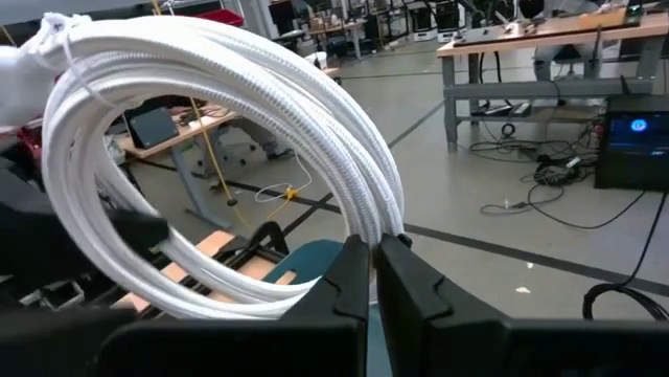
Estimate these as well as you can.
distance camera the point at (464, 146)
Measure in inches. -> The depth is 119.3 inches.
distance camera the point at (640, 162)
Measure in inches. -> The depth is 80.2 inches.
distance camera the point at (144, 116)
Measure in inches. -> The depth is 83.4 inches.
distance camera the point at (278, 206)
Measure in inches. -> The depth is 109.7 inches.
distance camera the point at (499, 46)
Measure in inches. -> The depth is 93.8 inches.
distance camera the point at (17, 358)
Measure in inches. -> The depth is 3.5 inches.
